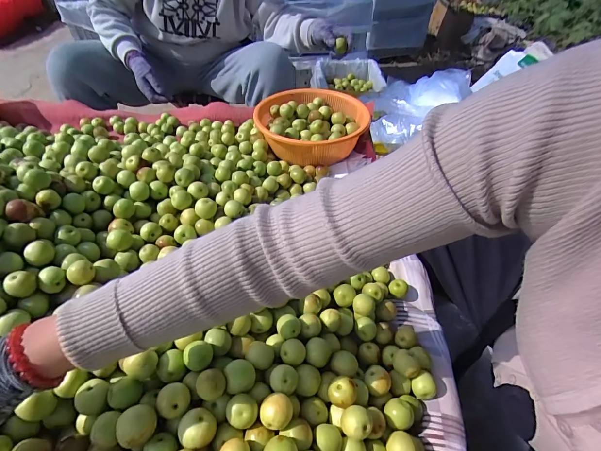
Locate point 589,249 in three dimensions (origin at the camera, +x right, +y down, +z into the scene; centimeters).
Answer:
(15.8, 1.3, 18.5)

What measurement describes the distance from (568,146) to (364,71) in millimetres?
1550

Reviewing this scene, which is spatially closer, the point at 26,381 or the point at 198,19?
the point at 26,381

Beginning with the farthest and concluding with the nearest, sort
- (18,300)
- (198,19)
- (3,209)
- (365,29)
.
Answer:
1. (365,29)
2. (198,19)
3. (3,209)
4. (18,300)

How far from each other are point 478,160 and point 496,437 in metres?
0.651

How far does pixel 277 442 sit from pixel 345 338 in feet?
0.587

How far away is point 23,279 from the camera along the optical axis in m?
0.414

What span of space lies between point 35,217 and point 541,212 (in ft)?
1.973

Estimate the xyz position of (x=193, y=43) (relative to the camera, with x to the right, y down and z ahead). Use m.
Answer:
(-0.372, -0.631, 1.168)

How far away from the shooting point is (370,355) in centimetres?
45.9

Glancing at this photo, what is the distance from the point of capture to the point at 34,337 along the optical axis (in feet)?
0.873

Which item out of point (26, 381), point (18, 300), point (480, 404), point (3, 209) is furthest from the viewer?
point (480, 404)

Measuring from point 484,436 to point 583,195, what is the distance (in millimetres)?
681

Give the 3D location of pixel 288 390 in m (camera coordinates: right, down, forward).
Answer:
(-0.013, 0.179, 0.365)

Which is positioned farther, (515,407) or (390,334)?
(390,334)

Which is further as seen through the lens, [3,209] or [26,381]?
[3,209]

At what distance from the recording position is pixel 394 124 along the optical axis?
1026mm

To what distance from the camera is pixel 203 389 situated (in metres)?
0.352

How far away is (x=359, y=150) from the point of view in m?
0.820

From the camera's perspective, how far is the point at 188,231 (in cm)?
55.4

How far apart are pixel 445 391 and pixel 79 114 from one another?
1.166m

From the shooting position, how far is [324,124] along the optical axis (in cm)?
79.1

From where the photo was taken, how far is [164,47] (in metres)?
1.202
